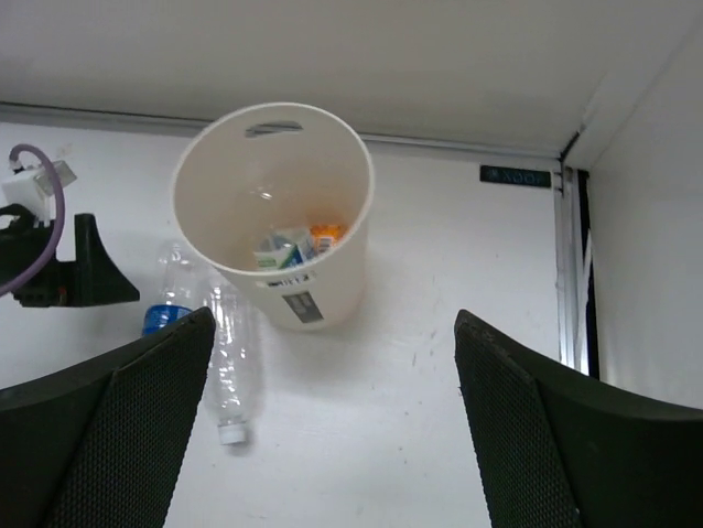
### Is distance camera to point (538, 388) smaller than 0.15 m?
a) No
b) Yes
b) Yes

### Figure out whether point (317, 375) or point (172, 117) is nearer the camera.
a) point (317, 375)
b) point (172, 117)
a) point (317, 375)

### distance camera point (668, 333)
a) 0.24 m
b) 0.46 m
b) 0.46 m

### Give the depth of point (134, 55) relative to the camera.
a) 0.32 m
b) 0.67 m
b) 0.67 m

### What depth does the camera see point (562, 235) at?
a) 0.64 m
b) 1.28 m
a) 0.64 m

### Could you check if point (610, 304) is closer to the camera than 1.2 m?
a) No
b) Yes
b) Yes

